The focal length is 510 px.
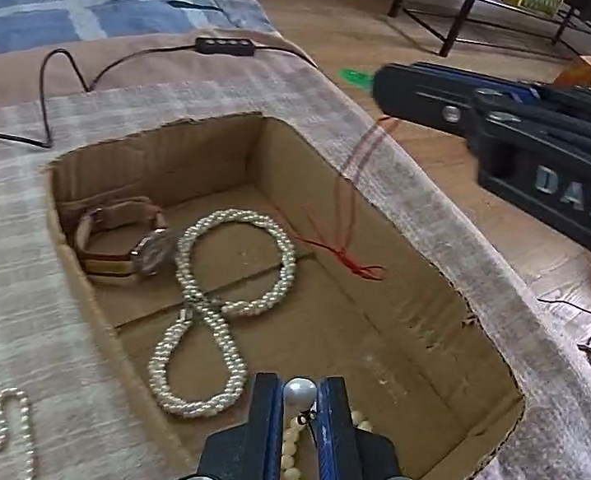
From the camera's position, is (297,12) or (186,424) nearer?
(186,424)

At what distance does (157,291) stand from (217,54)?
1.094 ft

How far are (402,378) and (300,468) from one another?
0.091 meters

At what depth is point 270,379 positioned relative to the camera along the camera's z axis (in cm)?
11.5

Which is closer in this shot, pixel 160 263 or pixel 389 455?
pixel 389 455

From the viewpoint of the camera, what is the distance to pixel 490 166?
0.104 metres

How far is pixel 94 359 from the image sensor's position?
256 mm

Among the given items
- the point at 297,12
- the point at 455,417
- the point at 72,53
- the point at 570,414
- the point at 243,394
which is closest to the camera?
the point at 243,394

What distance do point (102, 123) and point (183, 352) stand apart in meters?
0.225

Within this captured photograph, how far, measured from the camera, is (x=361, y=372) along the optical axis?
29.1 cm

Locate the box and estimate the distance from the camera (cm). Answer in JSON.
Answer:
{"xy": [462, 315], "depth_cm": 27.9}

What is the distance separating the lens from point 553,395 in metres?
0.326

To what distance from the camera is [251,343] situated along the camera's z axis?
289 mm

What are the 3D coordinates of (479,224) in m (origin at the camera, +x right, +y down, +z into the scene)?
(0.393, -0.036, 1.039)

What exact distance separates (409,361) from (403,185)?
17.9cm

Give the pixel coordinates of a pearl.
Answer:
(299, 393)

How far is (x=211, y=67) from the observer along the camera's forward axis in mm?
505

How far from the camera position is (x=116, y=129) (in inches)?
15.50

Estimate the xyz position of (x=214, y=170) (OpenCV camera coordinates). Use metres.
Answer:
(-0.058, -0.049, 0.357)
